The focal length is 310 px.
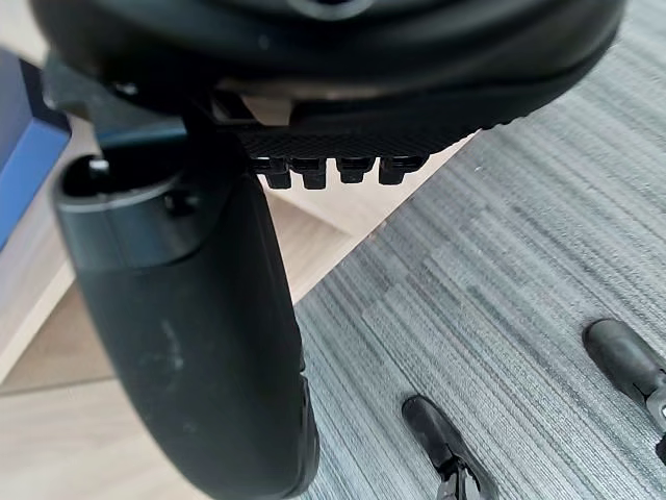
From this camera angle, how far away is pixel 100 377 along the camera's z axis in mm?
474

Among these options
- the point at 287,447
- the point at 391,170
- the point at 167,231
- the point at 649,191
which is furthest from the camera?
the point at 649,191

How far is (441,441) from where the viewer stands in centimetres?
52.7

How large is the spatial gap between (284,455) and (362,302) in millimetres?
585

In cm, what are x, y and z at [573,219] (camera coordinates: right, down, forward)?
(39.4, -5.5, 52.5)

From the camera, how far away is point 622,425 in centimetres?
45.9

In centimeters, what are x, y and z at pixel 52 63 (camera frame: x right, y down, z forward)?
(-4.3, -2.9, 4.6)

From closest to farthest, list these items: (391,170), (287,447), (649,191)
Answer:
(287,447), (391,170), (649,191)

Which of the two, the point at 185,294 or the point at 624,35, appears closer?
the point at 185,294

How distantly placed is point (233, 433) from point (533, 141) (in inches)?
26.36

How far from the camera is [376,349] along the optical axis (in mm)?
629

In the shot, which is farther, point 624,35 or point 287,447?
point 624,35

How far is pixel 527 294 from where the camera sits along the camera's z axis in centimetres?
53.7

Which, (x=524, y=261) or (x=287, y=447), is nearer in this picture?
(x=287, y=447)

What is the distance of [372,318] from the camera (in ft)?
2.107

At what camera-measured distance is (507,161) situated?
0.580 m

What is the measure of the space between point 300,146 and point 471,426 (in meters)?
0.617

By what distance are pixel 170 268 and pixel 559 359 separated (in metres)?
0.620

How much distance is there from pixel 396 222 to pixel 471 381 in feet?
1.070

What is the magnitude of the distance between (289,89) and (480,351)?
0.600m

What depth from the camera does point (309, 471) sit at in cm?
9.3

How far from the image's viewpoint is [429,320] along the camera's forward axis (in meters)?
0.595

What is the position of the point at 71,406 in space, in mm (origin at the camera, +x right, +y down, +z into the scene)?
(-368, 213, 425)
